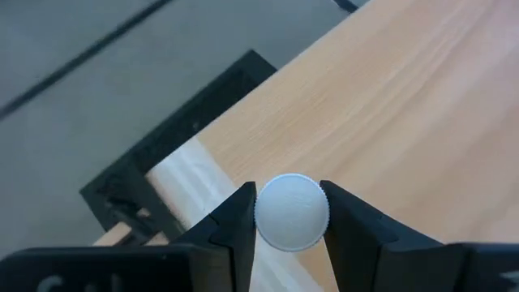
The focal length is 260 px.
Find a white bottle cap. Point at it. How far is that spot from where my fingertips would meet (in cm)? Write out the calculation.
Where the fingertips would meet: pixel (286, 194), depth ≈ 11.0 cm
White bottle cap: pixel (290, 208), depth ≈ 8.9 cm
Ahead = object depth − fingertip depth = 8.9 − 11.0 = -2.1 cm
Right of the fingertips ≈ 0.0 cm
Down from the fingertips ≈ 0.1 cm
Straight-line distance = √(ahead² + right² + down²) = √((-2.1)² + 0.0² + 0.1²) = 2.1 cm
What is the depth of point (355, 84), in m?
0.22
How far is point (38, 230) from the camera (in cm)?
120.5
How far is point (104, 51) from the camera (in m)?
1.50
